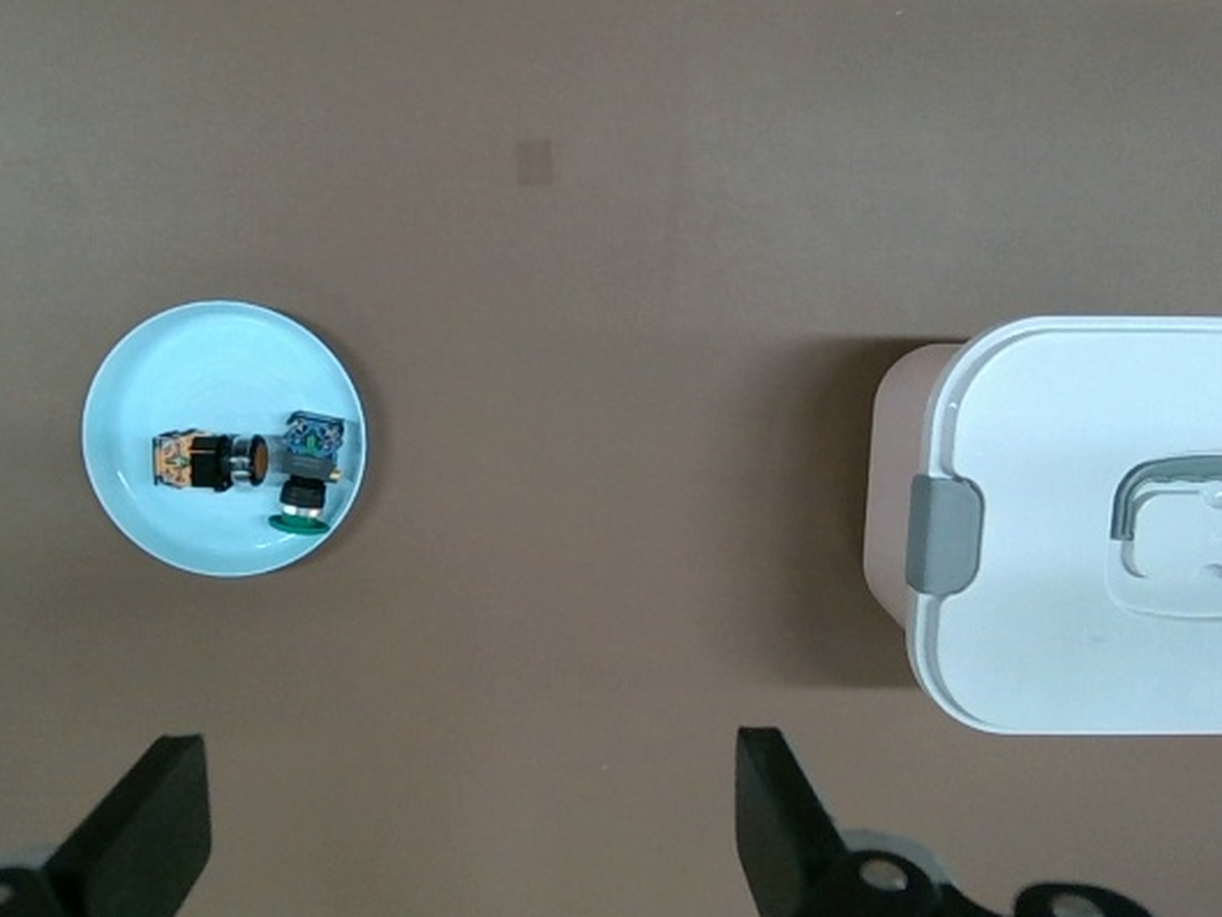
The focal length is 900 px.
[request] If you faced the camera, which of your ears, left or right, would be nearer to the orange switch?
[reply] Right.
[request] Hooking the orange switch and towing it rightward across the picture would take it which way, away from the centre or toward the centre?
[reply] Toward the centre.
